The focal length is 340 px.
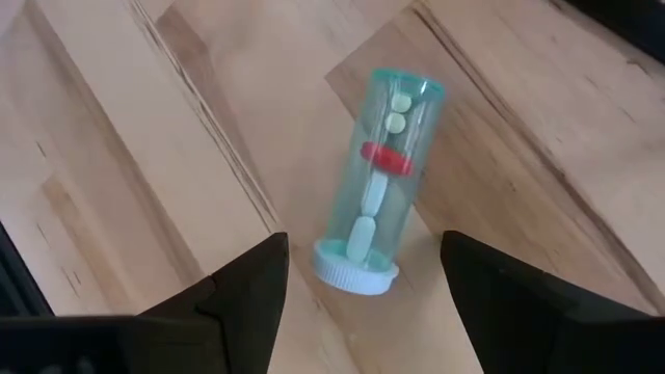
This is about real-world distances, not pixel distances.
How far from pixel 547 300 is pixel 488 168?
4.9 centimetres

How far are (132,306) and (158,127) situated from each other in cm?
8.3

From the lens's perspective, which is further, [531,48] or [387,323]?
[387,323]

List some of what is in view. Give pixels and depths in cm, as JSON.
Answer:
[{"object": "teal medicine bottle", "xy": [381, 187], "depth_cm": 10.1}, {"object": "white cap", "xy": [356, 272], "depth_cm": 9.6}]

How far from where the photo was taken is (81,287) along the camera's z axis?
16.1 cm

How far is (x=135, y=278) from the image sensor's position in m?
0.150

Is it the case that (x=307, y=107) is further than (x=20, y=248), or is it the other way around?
(x=20, y=248)

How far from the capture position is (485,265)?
0.263 ft

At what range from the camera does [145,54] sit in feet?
0.446

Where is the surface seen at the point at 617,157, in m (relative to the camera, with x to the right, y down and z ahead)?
(0.078, -0.008, 0.093)

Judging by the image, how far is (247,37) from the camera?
0.122 m

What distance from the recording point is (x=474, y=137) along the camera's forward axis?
0.338 ft

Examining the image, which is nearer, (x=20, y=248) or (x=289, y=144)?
(x=289, y=144)

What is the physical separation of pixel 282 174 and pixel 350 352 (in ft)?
0.230

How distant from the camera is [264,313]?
0.080 meters

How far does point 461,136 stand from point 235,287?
0.078 metres

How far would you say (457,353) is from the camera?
11.1 cm

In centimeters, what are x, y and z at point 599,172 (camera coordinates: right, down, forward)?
(7.4, -0.4, 9.5)
